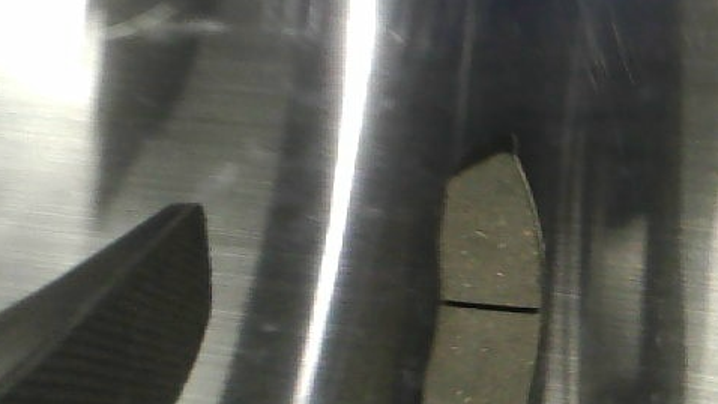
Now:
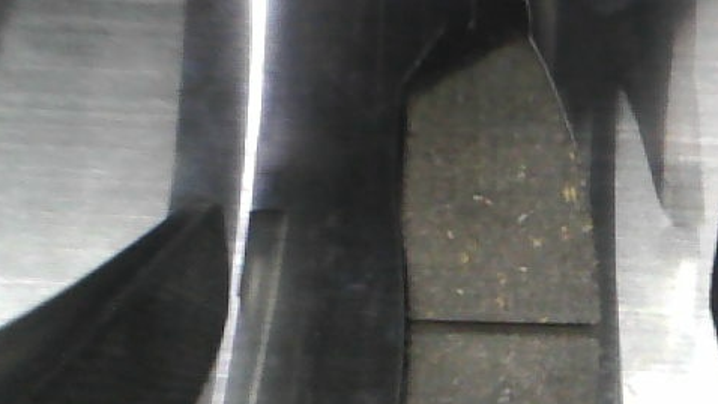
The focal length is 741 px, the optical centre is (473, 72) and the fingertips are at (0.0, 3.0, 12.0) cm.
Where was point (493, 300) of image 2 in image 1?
[483, 291]
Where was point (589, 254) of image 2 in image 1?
[535, 268]
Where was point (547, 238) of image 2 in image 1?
[513, 257]
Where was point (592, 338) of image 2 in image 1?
[534, 317]
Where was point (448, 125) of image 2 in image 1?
[466, 193]
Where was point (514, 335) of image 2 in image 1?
[493, 312]
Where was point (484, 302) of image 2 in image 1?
[478, 292]
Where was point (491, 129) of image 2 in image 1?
[488, 197]
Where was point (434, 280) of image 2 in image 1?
[453, 278]
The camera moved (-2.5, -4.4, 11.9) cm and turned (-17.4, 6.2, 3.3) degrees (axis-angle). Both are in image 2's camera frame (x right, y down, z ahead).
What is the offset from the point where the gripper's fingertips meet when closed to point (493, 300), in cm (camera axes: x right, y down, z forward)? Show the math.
In image 1: (483, 291)
Lens distortion: small
With the camera's turn undone = (483, 291) rotated by (17.4, -6.2, -3.3) degrees = (409, 62)
Shift in y = 62 − 300 = -238 px
Pixels from centre = 62 − 72 = -10 px
Depth = (focal length × move down − pixels from centre × move ahead) / shift = (741 × (-4.4) − (-10) × 11.9) / (-238) = (-3260.4 − (-119)) / (-238) = -3141.4 / (-238) = 13.2 cm
Right of the camera = (x − centre x) × depth / focal length = (493 − 473) × 13.2 / 741 = 0.4 cm
Down from the camera = (y − centre y) × depth / focal length = (300 − 72) × 13.2 / 741 = 4.1 cm
From the fingertips = (right, down, depth) − fingertips = (0.4, 4.1, 13.2) − (0.0, 3.0, 12.0) = (0.4, 1.1, 1.2) cm
If I closed now, would that point be between the fingertips? maybe
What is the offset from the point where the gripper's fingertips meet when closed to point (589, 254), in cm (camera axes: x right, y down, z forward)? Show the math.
In image 1: (535, 268)
Lens distortion: small
With the camera's turn undone = (535, 268) rotated by (17.4, -6.2, -3.3) degrees = (458, 37)
Shift in y = 37 − 254 = -217 px
Pixels from centre = 37 − 72 = -35 px
Depth = (focal length × move down − pixels from centre × move ahead) / shift = (741 × (-4.4) − (-35) × 11.9) / (-217) = (-3260.4 − (-416.5)) / (-217) = -2843.9 / (-217) = 13.1 cm
Right of the camera = (x − centre x) × depth / focal length = (589 − 473) × 13.1 / 741 = 2.1 cm
Down from the camera = (y − centre y) × depth / focal length = (254 − 72) × 13.1 / 741 = 3.2 cm
From the fingertips = (right, down, depth) − fingertips = (2.1, 3.2, 13.1) − (0.0, 3.0, 12.0) = (2.1, 0.2, 1.1) cm
If I closed now, would that point be between the fingertips? maybe
